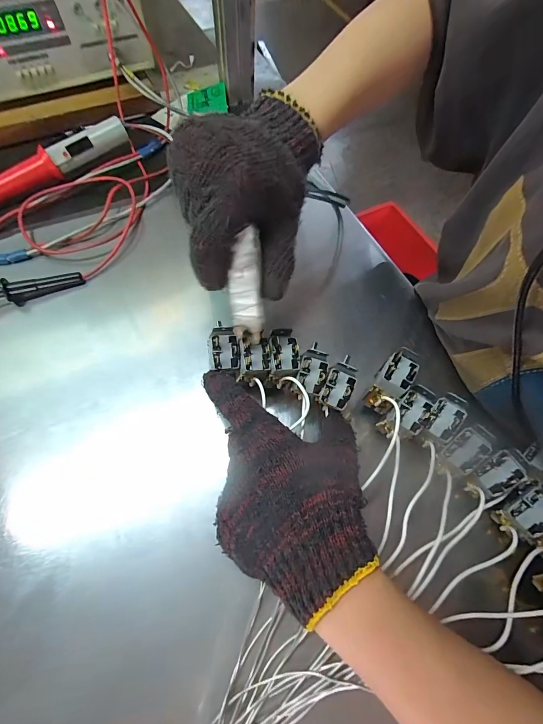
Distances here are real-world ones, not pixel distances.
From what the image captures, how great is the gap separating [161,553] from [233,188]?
1.09 m

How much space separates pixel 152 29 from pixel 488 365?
2.454 feet

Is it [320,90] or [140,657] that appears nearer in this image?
[320,90]

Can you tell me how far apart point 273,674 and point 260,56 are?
3.560 feet

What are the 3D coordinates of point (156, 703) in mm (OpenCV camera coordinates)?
(-238, 704, 677)

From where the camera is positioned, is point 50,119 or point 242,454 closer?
point 242,454

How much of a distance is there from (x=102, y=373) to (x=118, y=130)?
770 millimetres

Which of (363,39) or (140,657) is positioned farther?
(140,657)

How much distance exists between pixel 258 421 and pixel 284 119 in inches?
8.62

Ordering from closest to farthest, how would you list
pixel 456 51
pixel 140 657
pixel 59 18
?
pixel 456 51 < pixel 59 18 < pixel 140 657

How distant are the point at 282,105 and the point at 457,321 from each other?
23.0 centimetres

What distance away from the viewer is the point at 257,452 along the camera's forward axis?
229 millimetres

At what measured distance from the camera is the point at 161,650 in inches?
29.83

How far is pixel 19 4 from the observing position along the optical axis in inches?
15.29

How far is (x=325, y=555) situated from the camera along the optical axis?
0.20 m

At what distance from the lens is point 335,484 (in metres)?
0.22

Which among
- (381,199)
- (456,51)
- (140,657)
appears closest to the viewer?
(456,51)

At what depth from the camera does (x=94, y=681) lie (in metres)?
0.69

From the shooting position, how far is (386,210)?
1.17m

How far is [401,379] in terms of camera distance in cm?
25.9

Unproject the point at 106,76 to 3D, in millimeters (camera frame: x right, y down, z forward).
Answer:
(-238, -413, 474)

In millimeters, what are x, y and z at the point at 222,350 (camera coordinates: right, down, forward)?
(-41, -10, 274)

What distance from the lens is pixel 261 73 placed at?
2.521 feet
